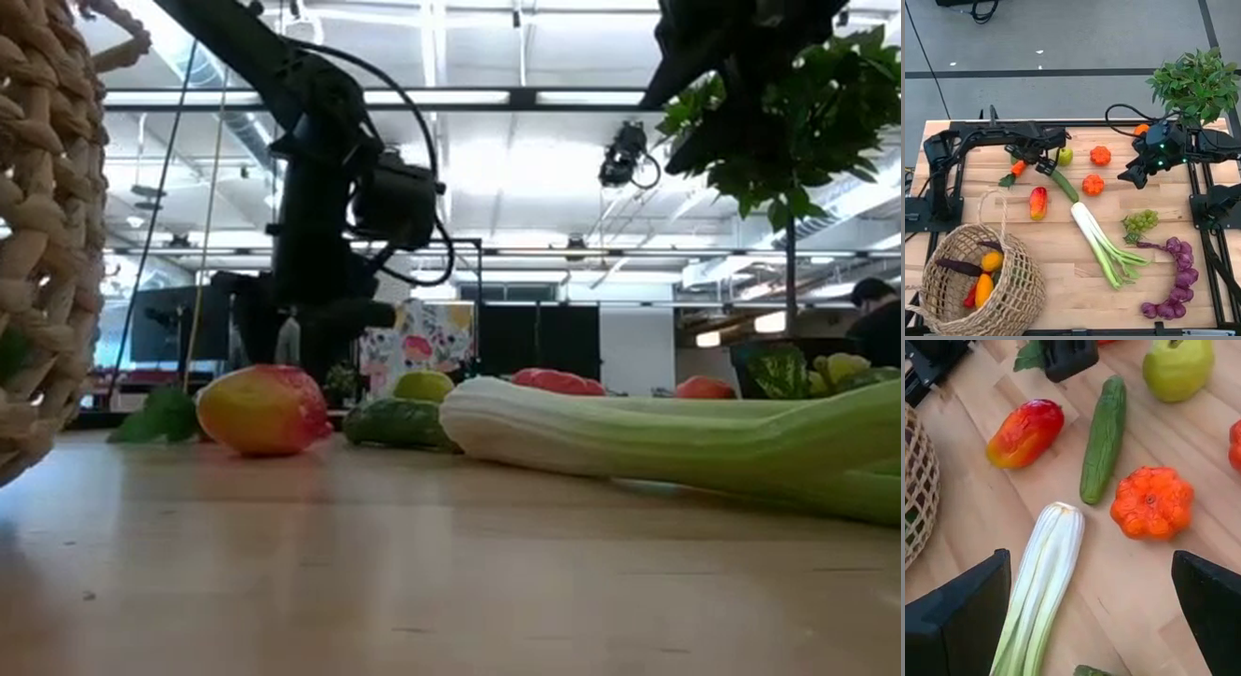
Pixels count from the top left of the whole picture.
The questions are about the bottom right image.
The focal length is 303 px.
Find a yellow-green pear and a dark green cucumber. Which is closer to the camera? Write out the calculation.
Yellow-green pear: at (1177, 367), depth ~ 30.3 cm
Dark green cucumber: at (1104, 436), depth ~ 34.9 cm
Comparison: 30.3 < 34.9
Closer to the camera: yellow-green pear
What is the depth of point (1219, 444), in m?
0.316
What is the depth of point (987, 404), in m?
0.502
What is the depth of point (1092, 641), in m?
0.318
